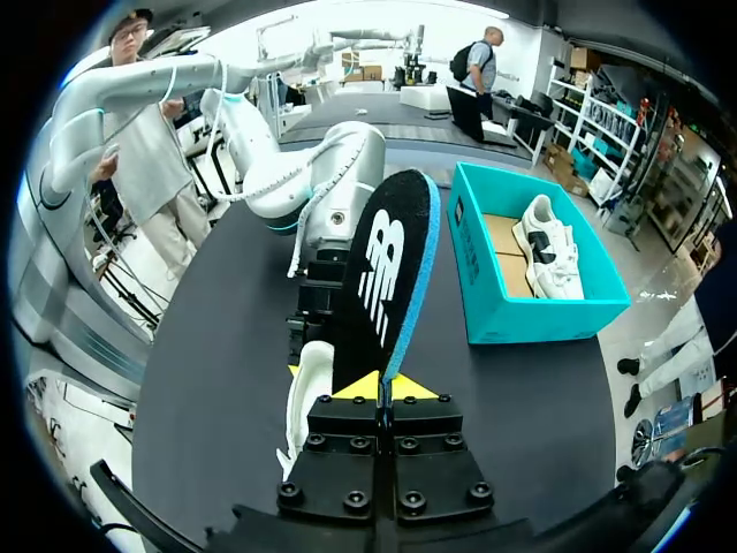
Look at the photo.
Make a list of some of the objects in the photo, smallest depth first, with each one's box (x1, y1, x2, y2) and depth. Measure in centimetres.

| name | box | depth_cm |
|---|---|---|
| white shoe | [276, 341, 334, 480] | 27.2 |
| cardboard box | [447, 162, 631, 344] | 29.9 |
| white shoe | [512, 195, 584, 300] | 40.7 |
| cardboard box | [483, 214, 534, 298] | 48.3 |
| black laptop | [447, 86, 516, 147] | 95.6 |
| cardboard box | [559, 175, 588, 197] | 225.2 |
| cardboard box | [553, 159, 573, 184] | 235.2 |
| cardboard box | [544, 144, 573, 173] | 242.4 |

